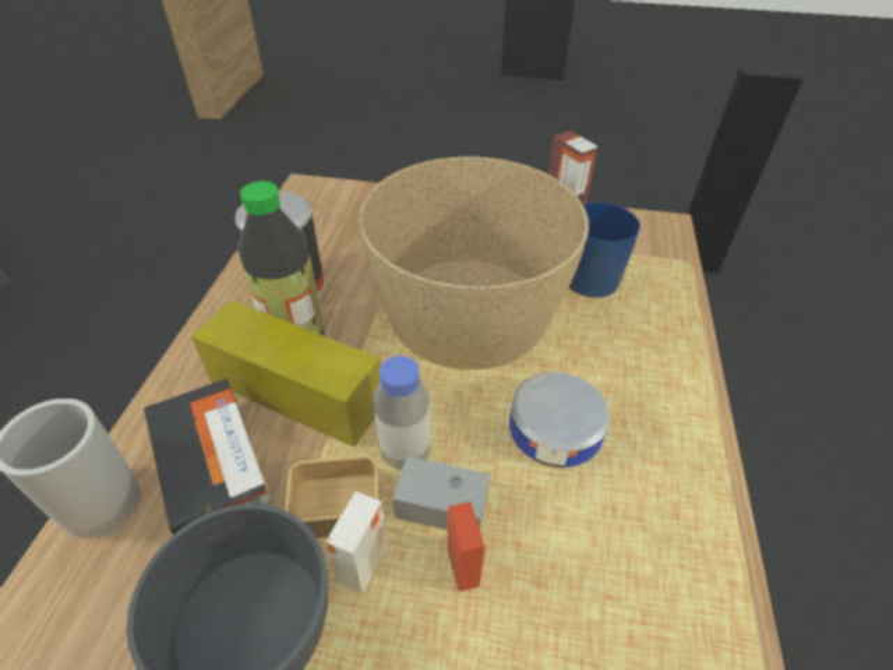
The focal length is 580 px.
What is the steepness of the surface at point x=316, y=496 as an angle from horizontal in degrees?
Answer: 0
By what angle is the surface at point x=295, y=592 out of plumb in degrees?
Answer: 90
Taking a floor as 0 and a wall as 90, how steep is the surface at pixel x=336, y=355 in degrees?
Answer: 0
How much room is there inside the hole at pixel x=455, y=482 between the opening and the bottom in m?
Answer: 0.004
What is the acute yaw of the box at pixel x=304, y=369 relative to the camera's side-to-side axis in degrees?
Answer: 27
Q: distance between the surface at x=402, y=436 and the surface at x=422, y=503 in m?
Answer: 0.054
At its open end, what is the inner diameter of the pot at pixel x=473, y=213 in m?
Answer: 0.208
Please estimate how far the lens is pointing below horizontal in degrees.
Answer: 46
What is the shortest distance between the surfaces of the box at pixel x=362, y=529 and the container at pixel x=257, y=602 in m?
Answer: 0.004
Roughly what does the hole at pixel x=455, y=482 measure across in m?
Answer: 0.011
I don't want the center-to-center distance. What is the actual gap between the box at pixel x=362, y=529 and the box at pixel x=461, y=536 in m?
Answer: 0.046
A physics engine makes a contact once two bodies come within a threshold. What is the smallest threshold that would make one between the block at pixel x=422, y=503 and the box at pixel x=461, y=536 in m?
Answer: 0.008
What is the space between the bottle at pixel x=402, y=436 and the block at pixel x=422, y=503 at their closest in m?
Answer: 0.006
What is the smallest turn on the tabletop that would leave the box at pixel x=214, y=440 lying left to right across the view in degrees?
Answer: 62
